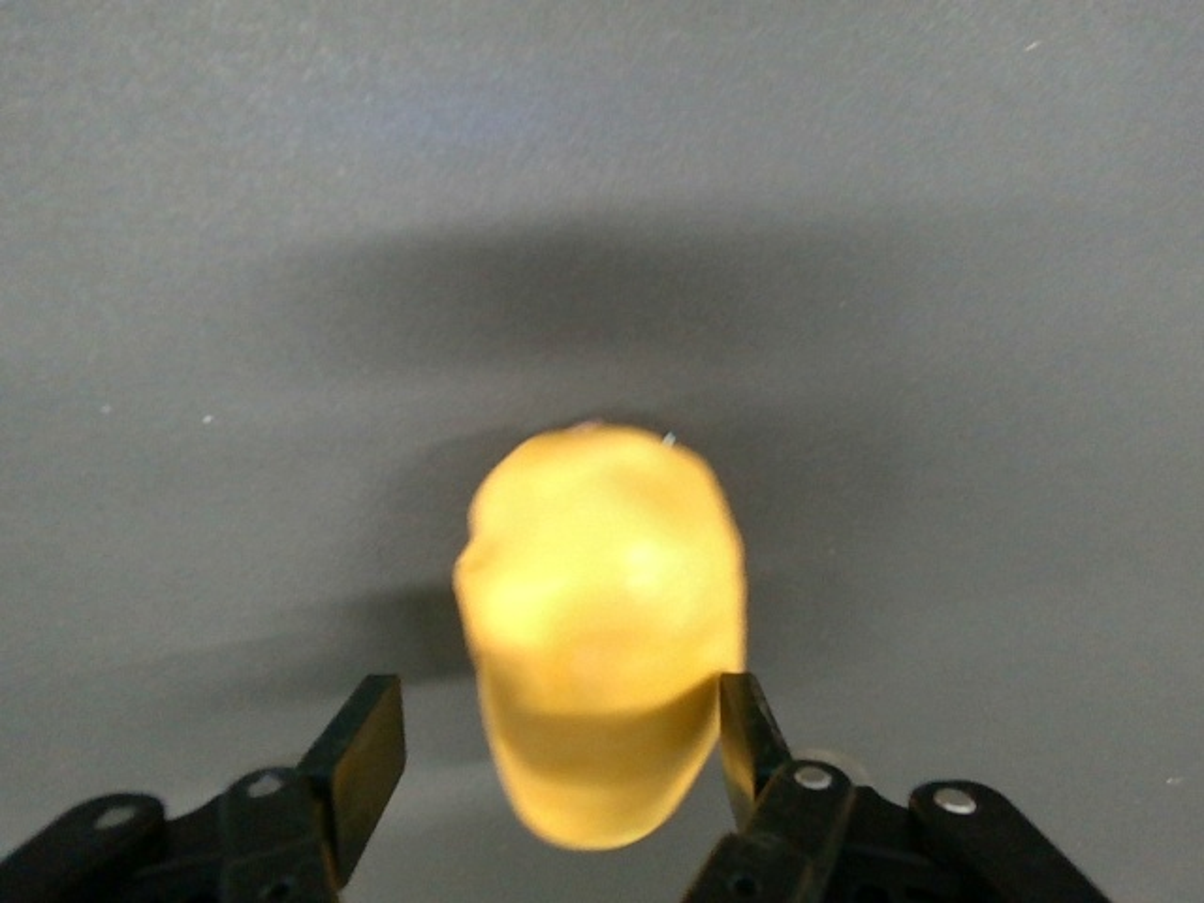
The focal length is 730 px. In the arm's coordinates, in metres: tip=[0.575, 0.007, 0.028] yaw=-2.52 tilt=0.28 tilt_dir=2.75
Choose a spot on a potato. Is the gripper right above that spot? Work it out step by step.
Potato: pixel (602, 640)
Going straight down, the gripper lands at: (562, 735)
Error right in the image: about 0.007 m
Error up in the image: about 0.036 m
Image right, in the arm's axes = (cos(yaw), sin(yaw)) = (cos(-2.52), sin(-2.52)) = (-0.813, -0.582)
Image up, in the arm's axes = (-sin(yaw), cos(yaw)) = (0.582, -0.813)
Move = error right * image right + error up * image up = 0.007 * (-0.813, -0.582) + 0.036 * (0.582, -0.813) = (0.015, -0.033) m
New position = tip + move = (0.575, 0.007) + (0.015, -0.033) = (0.590, -0.026) m
Distance to move = sqrt(0.015^2 + (-0.033)^2) = 0.036 m
Lined up (within 0.02 m)? 0.036 >= 0.02, so no
